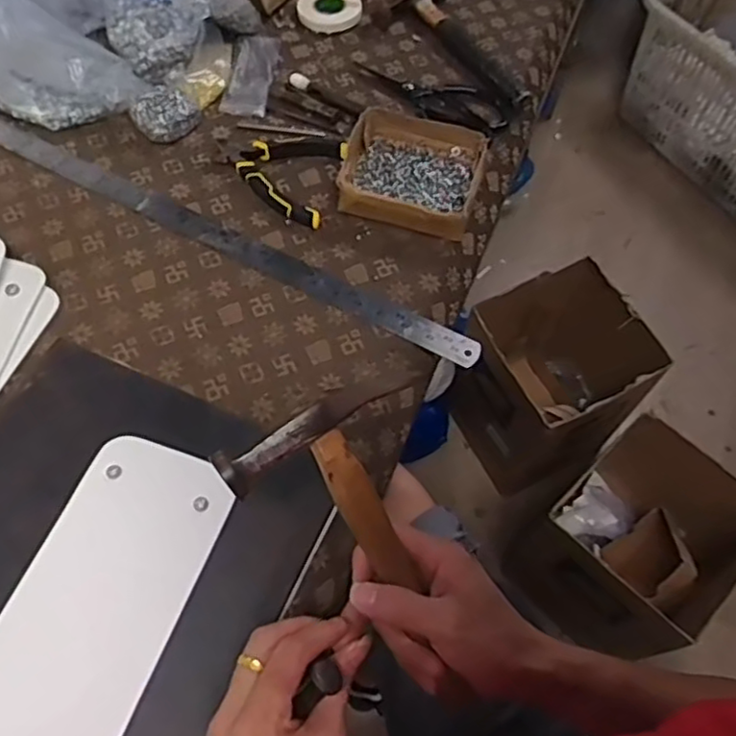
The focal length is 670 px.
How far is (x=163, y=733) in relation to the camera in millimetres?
452

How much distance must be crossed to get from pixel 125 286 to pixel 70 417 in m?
0.138

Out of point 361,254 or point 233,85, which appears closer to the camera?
point 361,254

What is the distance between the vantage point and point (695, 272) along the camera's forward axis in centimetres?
155.8

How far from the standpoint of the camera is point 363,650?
16.59 inches

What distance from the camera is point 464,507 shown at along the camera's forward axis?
1.336 metres

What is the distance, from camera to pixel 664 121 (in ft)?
5.611

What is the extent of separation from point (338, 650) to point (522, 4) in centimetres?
80.3

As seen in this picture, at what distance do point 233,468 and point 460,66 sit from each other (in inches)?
24.42

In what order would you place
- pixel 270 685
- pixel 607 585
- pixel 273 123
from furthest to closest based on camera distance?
pixel 607 585 → pixel 273 123 → pixel 270 685

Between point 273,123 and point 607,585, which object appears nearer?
point 273,123

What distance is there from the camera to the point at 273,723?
364 millimetres

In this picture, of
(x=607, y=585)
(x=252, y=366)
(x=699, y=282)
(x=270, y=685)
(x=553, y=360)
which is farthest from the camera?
(x=699, y=282)

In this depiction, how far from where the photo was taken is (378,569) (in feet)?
1.407

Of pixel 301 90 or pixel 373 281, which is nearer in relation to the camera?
pixel 373 281

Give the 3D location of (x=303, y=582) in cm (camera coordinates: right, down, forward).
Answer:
(-4.9, 16.4, 51.3)

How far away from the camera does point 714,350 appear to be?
1.455 metres

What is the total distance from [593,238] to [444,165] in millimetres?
975

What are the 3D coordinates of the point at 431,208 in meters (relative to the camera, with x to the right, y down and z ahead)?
(0.065, -0.161, 0.681)

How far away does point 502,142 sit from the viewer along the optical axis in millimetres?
754

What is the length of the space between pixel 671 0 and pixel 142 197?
141.5 centimetres

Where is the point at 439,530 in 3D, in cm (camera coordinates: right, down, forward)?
(7.2, 16.4, 67.8)

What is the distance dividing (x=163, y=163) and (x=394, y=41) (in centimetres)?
33.2
